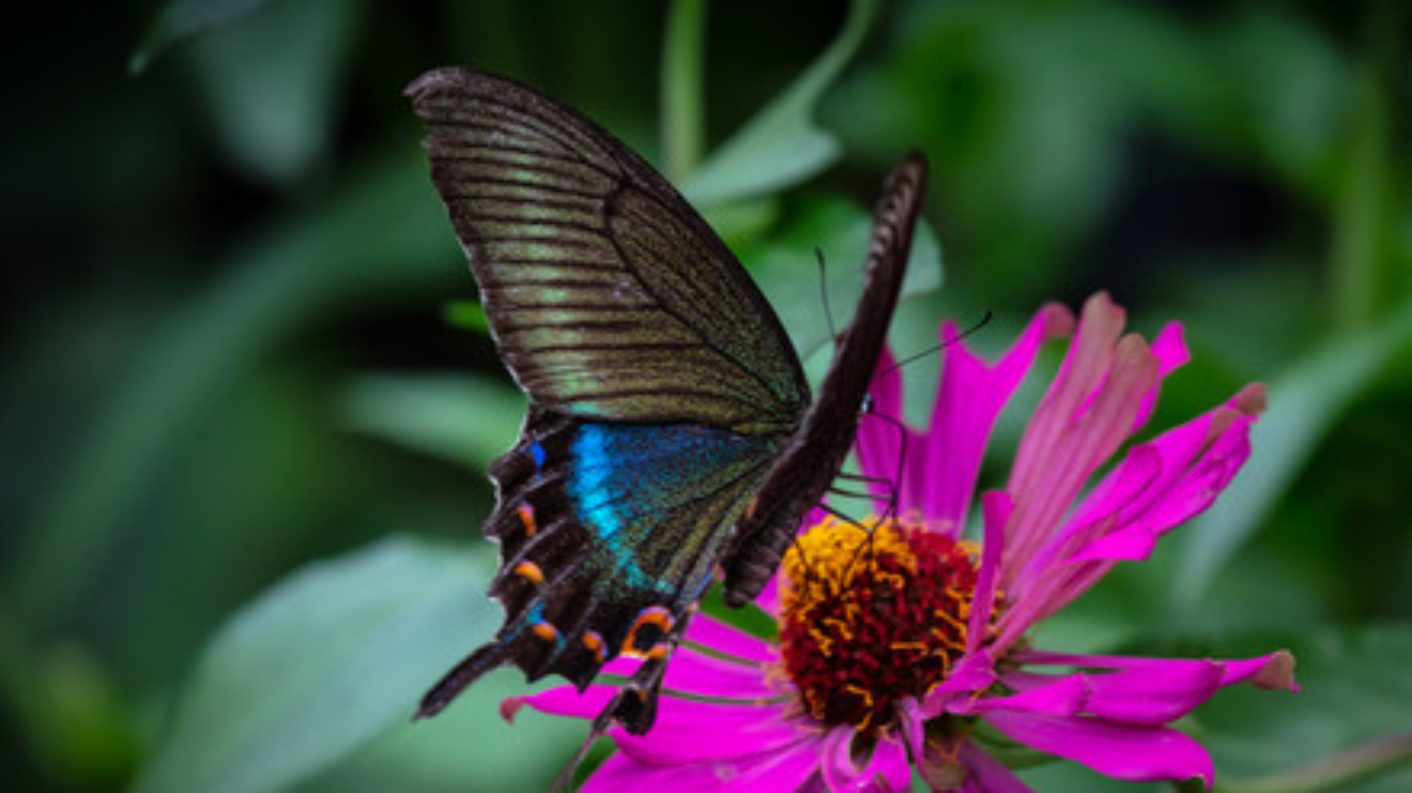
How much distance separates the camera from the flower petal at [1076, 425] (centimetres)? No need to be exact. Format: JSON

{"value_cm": 22}

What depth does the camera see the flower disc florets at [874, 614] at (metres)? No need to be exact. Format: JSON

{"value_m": 0.24}

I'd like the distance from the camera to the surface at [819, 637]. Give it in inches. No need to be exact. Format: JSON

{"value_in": 9}

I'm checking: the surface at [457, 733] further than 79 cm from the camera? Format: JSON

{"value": false}

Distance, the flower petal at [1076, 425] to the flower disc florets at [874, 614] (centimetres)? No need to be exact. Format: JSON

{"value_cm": 3}

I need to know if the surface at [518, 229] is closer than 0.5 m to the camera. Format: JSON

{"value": true}

